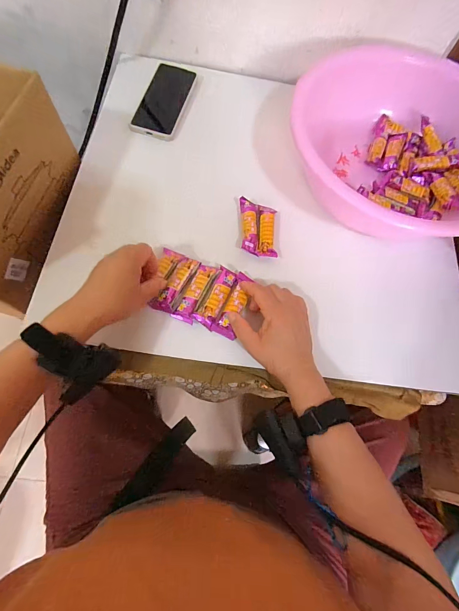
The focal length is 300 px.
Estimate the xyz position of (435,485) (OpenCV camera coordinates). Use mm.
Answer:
(352, 307, 518)

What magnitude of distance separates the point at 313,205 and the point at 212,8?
0.376 metres

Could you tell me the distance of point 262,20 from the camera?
1.673 feet

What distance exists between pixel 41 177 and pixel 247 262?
307 millimetres

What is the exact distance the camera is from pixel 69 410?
43.1cm

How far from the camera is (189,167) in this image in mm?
491

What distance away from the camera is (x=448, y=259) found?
1.515 feet

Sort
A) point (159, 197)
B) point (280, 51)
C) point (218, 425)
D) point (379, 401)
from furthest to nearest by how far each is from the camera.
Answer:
point (218, 425), point (280, 51), point (159, 197), point (379, 401)

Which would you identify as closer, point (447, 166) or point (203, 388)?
point (203, 388)

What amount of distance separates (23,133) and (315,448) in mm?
497

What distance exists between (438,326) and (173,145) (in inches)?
19.34

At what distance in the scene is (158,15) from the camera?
512 millimetres

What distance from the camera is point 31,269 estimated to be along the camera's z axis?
443 millimetres

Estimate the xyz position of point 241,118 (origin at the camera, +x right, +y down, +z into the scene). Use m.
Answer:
(0.021, -0.325, 0.525)

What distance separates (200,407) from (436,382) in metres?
0.590

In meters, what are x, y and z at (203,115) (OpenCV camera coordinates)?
(-0.044, -0.326, 0.518)

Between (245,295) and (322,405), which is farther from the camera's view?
(245,295)

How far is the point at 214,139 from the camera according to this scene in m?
0.506

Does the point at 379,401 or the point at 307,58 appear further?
the point at 307,58

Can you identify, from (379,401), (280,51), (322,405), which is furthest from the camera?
(280,51)

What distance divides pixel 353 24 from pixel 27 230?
0.617 m

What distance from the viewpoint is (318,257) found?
17.77 inches

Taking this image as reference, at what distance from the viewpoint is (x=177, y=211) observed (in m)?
0.476
